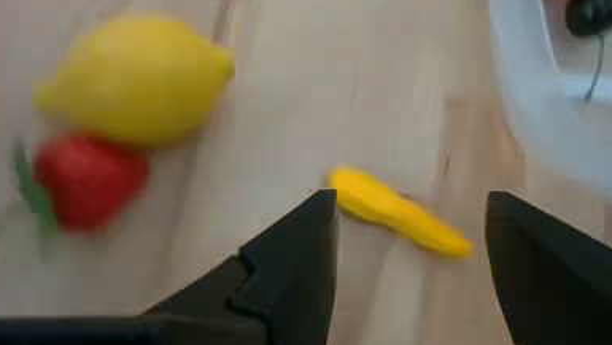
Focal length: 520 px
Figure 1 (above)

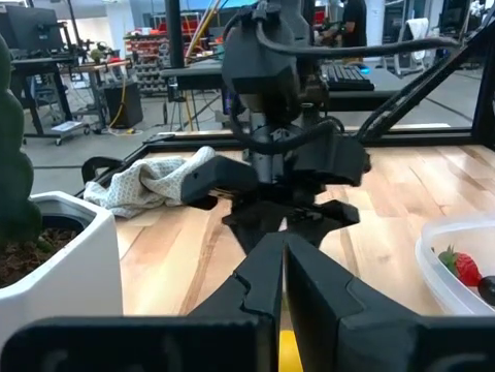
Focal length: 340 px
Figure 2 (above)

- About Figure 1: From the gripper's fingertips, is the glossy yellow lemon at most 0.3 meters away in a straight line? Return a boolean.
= True
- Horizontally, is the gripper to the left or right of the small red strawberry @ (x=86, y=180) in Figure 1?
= right
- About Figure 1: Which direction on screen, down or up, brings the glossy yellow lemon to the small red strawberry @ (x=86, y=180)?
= down
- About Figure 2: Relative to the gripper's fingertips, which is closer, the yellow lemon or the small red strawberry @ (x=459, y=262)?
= yellow lemon
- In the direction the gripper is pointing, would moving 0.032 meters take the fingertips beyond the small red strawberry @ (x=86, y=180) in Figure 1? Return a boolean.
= False
